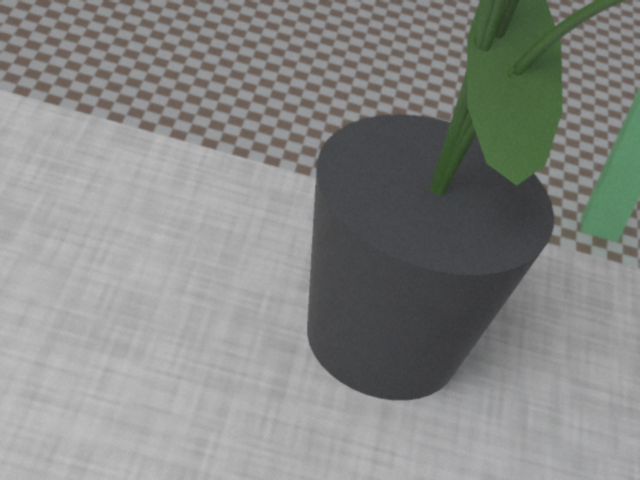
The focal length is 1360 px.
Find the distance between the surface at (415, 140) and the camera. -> The depth is 47.6 cm.
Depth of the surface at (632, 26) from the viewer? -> 255.8 cm from the camera.
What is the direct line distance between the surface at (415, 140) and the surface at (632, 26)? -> About 218.6 cm apart.
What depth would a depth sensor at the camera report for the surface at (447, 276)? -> It's about 42.8 cm away.
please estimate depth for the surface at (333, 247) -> That's 44.6 cm.
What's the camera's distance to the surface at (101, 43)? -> Roughly 214.6 cm.
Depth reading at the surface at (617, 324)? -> Its depth is about 54.2 cm.
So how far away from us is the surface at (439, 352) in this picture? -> Estimated at 46.4 cm.
